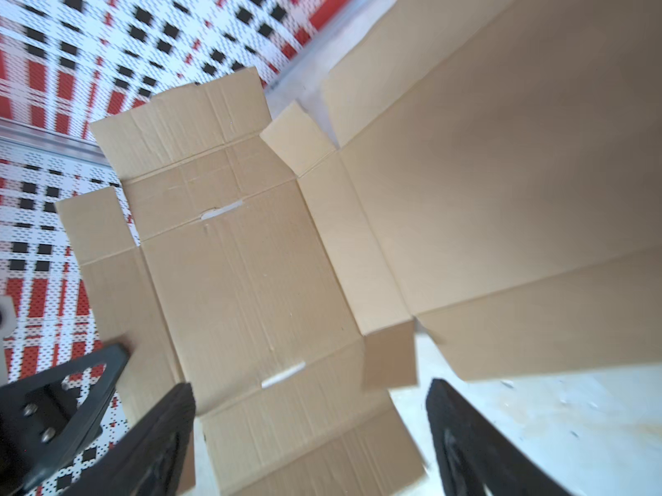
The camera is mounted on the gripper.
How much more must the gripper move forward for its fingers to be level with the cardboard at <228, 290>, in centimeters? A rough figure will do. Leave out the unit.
14

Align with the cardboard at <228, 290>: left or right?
left

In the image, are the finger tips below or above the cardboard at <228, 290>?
below

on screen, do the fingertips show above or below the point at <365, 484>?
above

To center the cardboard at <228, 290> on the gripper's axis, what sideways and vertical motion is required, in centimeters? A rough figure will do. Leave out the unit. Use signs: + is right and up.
[-7, -6]

